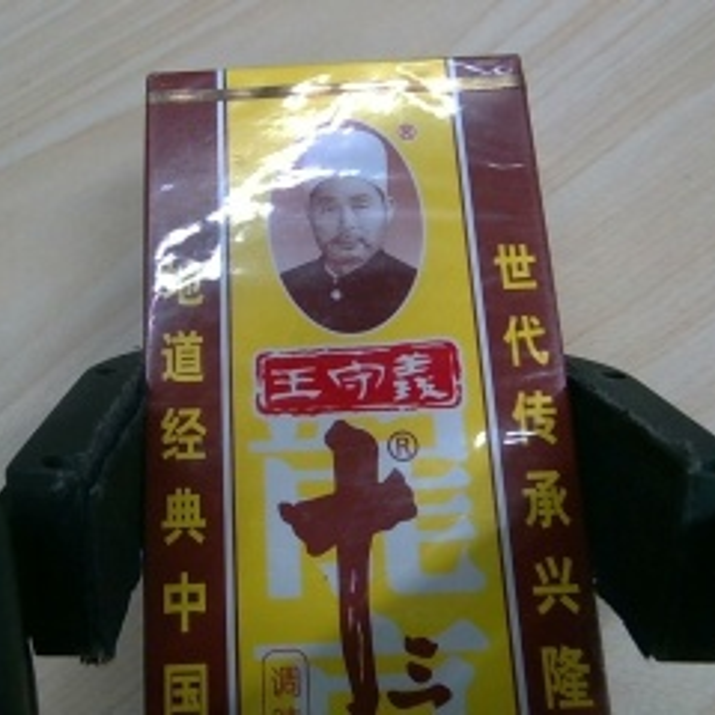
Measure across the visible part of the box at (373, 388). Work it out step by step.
True size ≈ 5.2 cm
Edge pixels: (150, 394), (564, 383)
Apparent size = √((564 − 150)² + (394 − 383)²) = 414 px
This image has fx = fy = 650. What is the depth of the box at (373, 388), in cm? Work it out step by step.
Depth = focal length × true size ÷ apparent size = 650 × 5.2 ÷ 414 = 8.2 cm
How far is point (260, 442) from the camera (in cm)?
7.9
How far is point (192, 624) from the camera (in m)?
0.08
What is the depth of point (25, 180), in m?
0.14
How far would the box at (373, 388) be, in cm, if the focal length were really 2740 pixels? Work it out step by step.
Depth = focal length × true size ÷ apparent size = 2740 × 5.2 ÷ 414 = 34.4 cm
